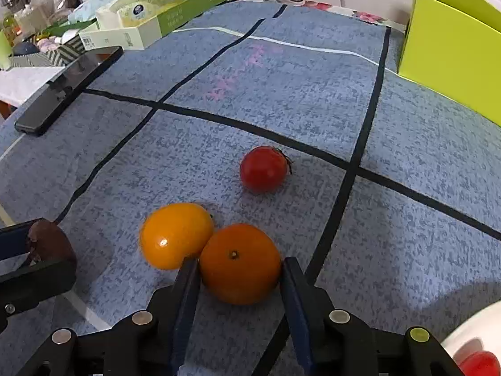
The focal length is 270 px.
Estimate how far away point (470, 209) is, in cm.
13.5
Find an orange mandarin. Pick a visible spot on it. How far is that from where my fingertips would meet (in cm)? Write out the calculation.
Where the fingertips would meet: pixel (239, 271), depth ≈ 12.9 cm
Orange mandarin: pixel (239, 262), depth ≈ 10.7 cm
Ahead = object depth - fingertip depth = 10.7 - 12.9 = -2.2 cm
Right of the fingertips ≈ 0.0 cm
Down from the fingertips ≈ -1.0 cm
Total distance = √(ahead² + right² + down²) = √((-2.2)² + 0.0² + (-1.0)²) = 2.4 cm
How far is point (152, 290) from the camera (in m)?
0.13
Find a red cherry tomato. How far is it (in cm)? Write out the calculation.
Location: (264, 168)
Edges: (245, 188), (282, 151)
Apparent size = √((282 - 245)² + (188 - 151)²) = 52 px
Physical size ≈ 3.0 cm
Distance from the camera = focal length · physical size / apparent size = 270 · 3.0 / 52 = 15.6 cm
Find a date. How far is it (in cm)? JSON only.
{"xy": [54, 242], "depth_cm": 11.4}
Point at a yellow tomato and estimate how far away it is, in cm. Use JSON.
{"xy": [174, 235], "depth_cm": 12.3}
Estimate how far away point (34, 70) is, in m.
0.38
